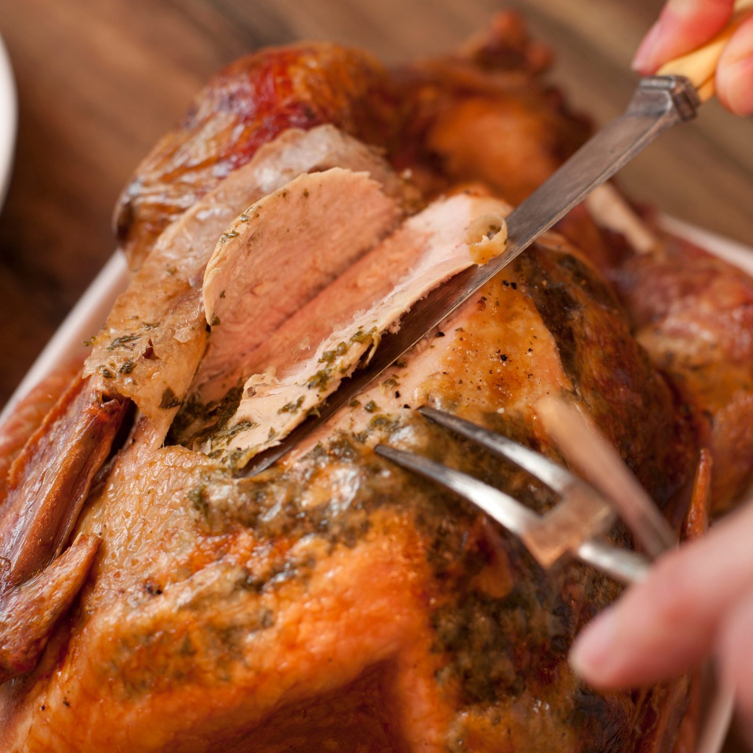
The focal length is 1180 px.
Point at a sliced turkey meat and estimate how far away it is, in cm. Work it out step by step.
Pixel: (337, 323)
Edges: (196, 447), (481, 196)
Size in pixels = sqrt((481 - 196)^2 + (447 - 196)^2) = 380 px
Real size: about 12.6 cm
Distance = focal length * real size / size in pixels = 1180 * 12.6 / 380 = 39.1 cm
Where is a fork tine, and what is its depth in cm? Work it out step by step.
Pixel: (468, 490)
Edges: (377, 445), (535, 525)
Size in pixels = sqrt((535 - 377)^2 + (525 - 445)^2) = 177 px
Real size: about 4.8 cm
Distance = focal length * real size / size in pixels = 1180 * 4.8 / 177 = 32.0 cm
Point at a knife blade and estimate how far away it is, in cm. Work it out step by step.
Pixel: (522, 232)
Edges: (240, 473), (685, 79)
Size in pixels = sqrt((685 - 240)^2 + (473 - 79)^2) = 594 px
Real size: about 20.2 cm
Distance = focal length * real size / size in pixels = 1180 * 20.2 / 594 = 40.1 cm
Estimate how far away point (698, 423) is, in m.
0.46
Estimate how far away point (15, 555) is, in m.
0.37
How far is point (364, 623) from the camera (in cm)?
33.8
